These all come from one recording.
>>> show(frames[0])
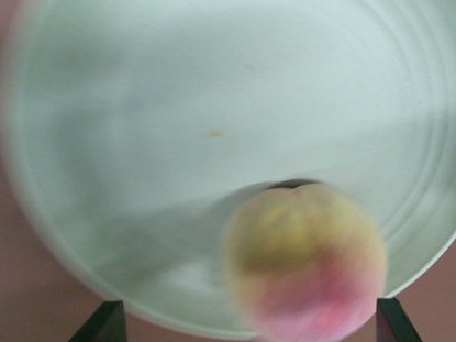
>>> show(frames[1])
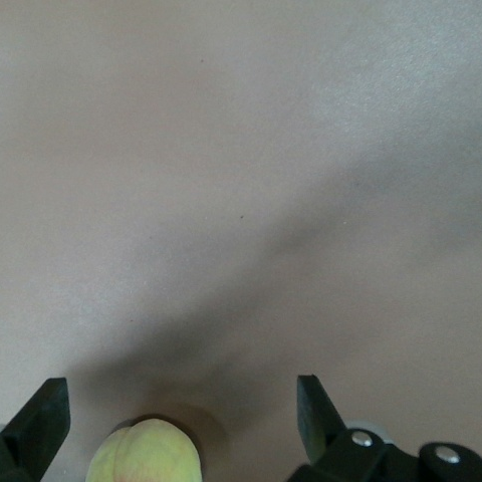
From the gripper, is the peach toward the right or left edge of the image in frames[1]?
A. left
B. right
A
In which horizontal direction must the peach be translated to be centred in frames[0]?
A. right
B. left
B
